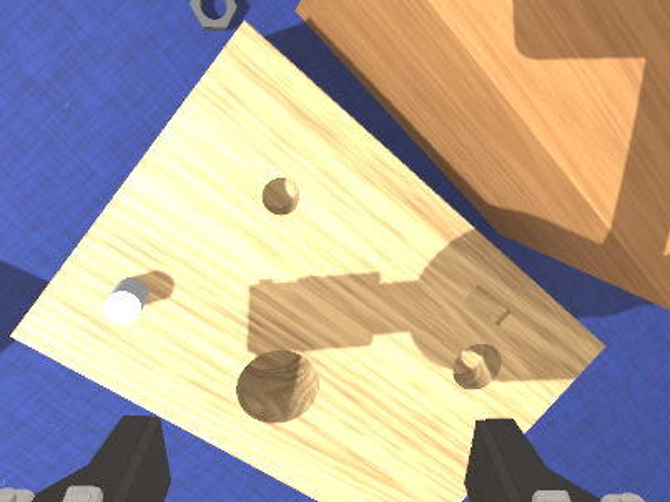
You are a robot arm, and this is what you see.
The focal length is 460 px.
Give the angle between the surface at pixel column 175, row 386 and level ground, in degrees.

0°

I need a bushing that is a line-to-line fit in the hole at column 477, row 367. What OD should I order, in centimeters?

2 centimeters

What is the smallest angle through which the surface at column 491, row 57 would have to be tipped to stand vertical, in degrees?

88°

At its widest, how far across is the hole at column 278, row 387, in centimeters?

3 centimeters

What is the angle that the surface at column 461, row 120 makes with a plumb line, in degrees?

0°

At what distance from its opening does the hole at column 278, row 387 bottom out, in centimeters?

4 centimeters

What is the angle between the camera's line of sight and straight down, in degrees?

20°

